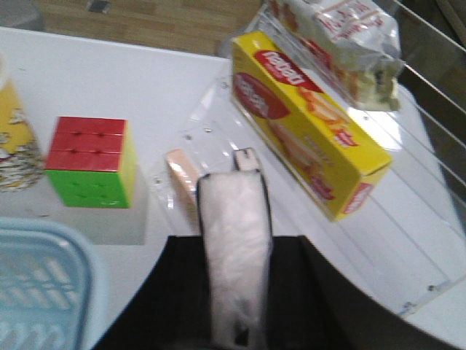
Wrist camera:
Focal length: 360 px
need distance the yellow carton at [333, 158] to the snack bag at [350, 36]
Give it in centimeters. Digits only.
10.0
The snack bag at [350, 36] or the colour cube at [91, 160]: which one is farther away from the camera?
colour cube
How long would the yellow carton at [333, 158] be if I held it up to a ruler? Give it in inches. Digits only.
7.9
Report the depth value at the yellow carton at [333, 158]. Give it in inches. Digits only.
12.4
